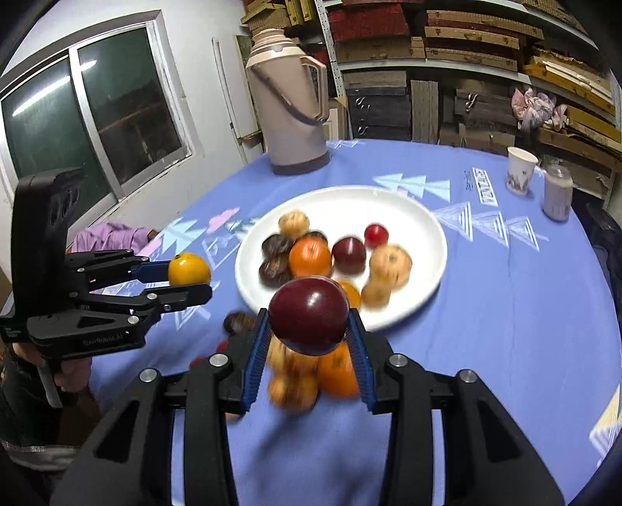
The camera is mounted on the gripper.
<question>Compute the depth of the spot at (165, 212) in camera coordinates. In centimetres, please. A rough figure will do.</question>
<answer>122 cm</answer>
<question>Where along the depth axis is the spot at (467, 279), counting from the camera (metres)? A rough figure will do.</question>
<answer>0.23 m</answer>
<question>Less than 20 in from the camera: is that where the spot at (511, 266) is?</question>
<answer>Yes</answer>
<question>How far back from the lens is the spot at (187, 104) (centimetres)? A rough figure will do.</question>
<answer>111 cm</answer>
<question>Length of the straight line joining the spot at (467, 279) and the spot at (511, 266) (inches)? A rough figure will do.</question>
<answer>3 in</answer>
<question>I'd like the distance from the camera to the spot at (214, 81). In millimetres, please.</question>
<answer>1175 mm</answer>
